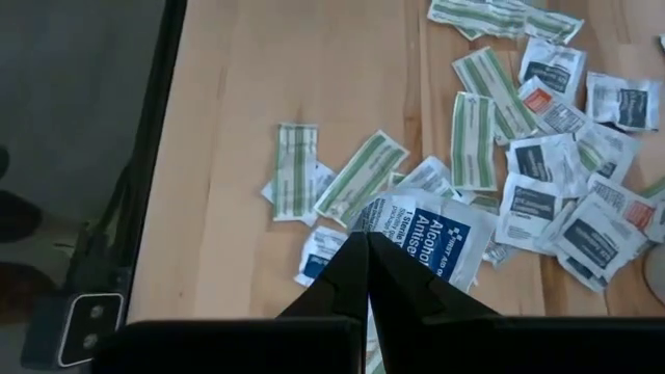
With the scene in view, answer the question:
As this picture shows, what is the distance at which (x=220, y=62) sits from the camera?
1.044 ft

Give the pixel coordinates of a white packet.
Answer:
[442, 241]

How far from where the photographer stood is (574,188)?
0.864 ft

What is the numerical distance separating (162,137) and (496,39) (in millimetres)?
318

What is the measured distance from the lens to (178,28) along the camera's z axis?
0.332 meters

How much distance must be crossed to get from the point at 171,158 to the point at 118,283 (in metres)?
0.110

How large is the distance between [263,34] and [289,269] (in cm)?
22.4

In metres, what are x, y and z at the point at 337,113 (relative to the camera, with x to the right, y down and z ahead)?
(0.000, -0.065, 0.297)

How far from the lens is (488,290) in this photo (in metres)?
0.252

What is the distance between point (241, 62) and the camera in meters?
0.317

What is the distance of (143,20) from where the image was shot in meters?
0.335

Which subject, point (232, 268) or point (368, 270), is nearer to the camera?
point (368, 270)

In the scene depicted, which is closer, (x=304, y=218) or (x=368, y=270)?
(x=368, y=270)

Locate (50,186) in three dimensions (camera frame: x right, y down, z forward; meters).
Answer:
(-0.256, 0.000, 0.295)

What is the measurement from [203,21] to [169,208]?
191mm

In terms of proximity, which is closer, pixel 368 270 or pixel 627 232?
pixel 368 270

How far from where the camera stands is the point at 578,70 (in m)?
0.294

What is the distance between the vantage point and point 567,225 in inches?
10.04
